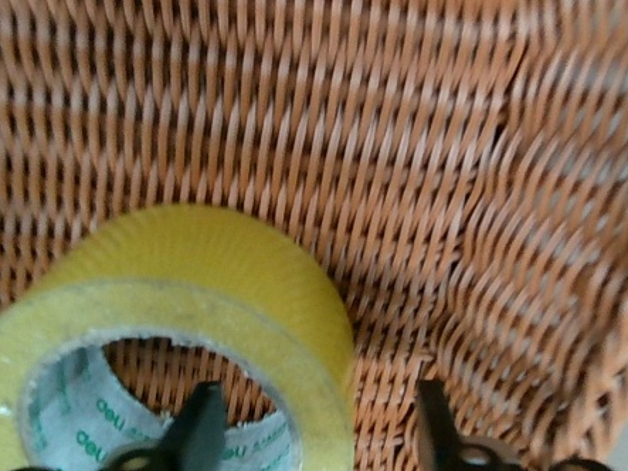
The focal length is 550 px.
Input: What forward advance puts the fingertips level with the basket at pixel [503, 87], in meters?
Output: 0.008 m
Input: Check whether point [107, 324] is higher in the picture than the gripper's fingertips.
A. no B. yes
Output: B. yes
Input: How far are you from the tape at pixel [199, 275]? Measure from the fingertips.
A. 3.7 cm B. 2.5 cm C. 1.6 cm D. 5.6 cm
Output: D. 5.6 cm
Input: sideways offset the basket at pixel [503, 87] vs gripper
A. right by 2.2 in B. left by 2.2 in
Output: A. right by 2.2 in
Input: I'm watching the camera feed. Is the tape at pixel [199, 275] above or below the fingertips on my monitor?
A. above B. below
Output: A. above
